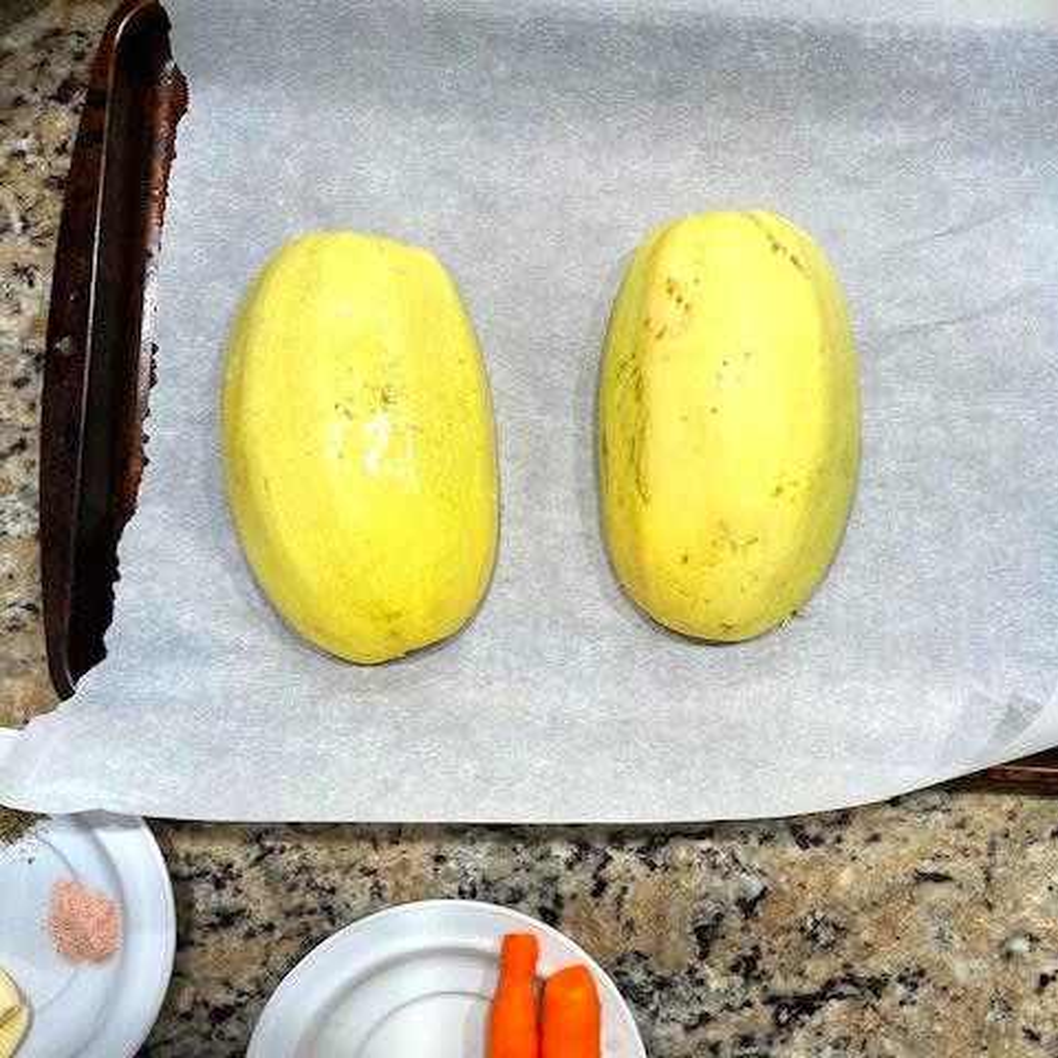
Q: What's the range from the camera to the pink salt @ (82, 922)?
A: Approximately 0.844 m.
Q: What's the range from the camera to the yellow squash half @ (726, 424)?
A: Approximately 0.793 m.
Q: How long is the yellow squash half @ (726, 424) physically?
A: It's 0.168 m long.
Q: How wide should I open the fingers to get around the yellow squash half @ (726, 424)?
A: Approximately 0.102 m.
